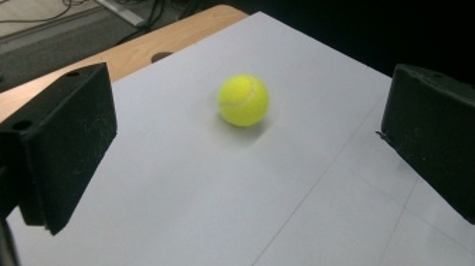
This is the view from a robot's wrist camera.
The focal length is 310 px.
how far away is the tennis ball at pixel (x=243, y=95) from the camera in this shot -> Measured from the camera, the tennis ball at pixel (x=243, y=95) is 0.370 meters away.
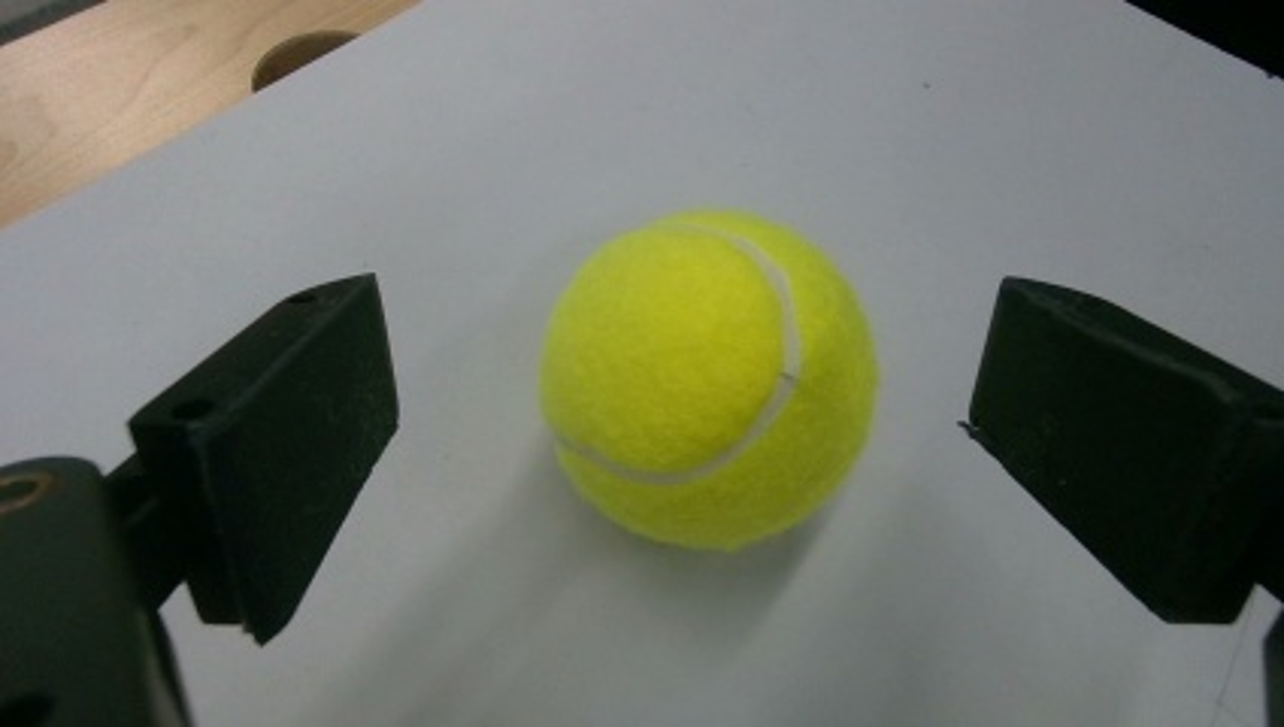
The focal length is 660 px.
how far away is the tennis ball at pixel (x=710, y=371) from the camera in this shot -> Measured from the camera, the tennis ball at pixel (x=710, y=371) is 0.102 meters away.
